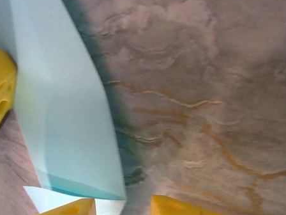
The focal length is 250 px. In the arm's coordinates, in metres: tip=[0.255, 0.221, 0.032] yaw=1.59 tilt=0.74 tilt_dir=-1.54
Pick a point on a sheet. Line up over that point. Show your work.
Sheet: pixel (62, 101)
Where the gripper would land: (151, 184)
Gap right in the picture ≈ -0.052 m
Gap up in the picture ≈ 0.025 m
Picture right, in the arm's axes = (cos(yaw), sin(yaw)) = (cos(1.59), sin(1.59)) = (-0.019, 1.000)
Picture up, in the arm's axes = (-sin(yaw), cos(yaw)) = (-1.000, -0.019)
Move = gap right · picture right + gap up · picture up = -0.052 · (-0.019, 1.000) + 0.025 · (-1.000, -0.019) = (-0.024, -0.052) m
Target = tip + move = (0.255, 0.221) + (-0.024, -0.052) = (0.231, 0.169) m
Length of the move = √((-0.024)² + (-0.052)²) = 0.057 m
Lined up to begin with (within 0.02 m)? 0.057 ≥ 0.02, so no
